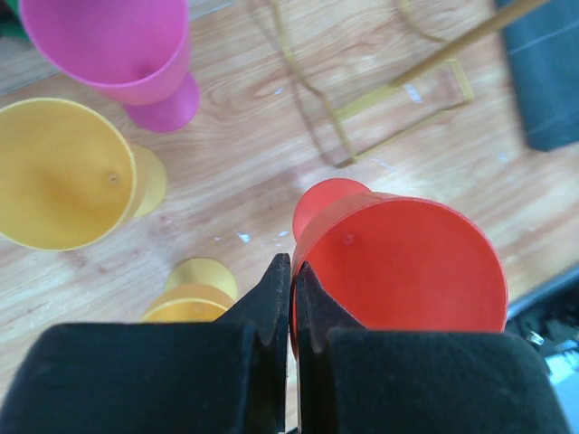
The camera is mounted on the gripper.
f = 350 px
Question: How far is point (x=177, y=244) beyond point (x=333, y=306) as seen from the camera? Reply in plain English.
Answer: It's 272mm farther away.

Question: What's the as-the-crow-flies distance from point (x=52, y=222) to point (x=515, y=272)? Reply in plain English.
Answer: I'd say 503mm.

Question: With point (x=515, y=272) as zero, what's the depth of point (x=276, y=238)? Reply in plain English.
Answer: Close to -69mm.

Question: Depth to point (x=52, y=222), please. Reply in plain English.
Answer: Looks like 224mm.

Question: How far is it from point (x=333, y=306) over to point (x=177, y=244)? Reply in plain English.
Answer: 302mm

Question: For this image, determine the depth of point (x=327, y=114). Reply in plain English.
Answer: The depth is 388mm.

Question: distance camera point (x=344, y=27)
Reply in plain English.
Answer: I'd estimate 384mm.

